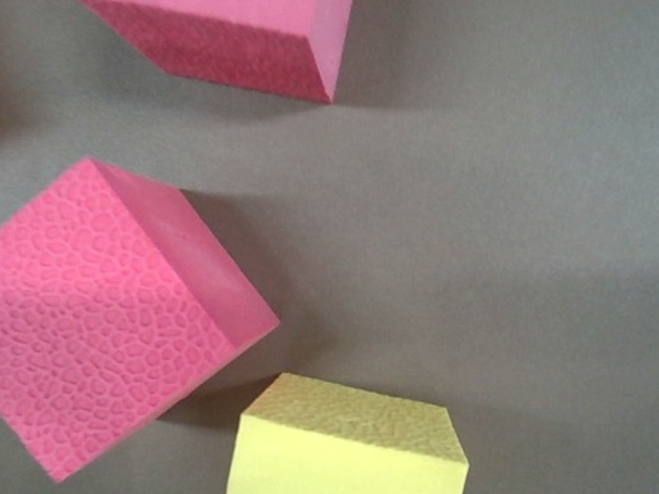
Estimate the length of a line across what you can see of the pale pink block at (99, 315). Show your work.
Physical size ≈ 6.0 cm
Opposite edges: (18, 212), (169, 405)
Apparent size = √((169 − 18)² + (405 − 212)²) = 245 px
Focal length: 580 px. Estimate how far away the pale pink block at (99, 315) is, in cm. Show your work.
Depth = focal length × physical size / apparent size = 580 × 6.0 / 245 = 14.2 cm
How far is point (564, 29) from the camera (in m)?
0.19
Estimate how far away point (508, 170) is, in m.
0.20
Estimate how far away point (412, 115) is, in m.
0.20
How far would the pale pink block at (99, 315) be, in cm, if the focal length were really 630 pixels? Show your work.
Depth = focal length × physical size / apparent size = 630 × 6.0 / 245 = 15.4 cm
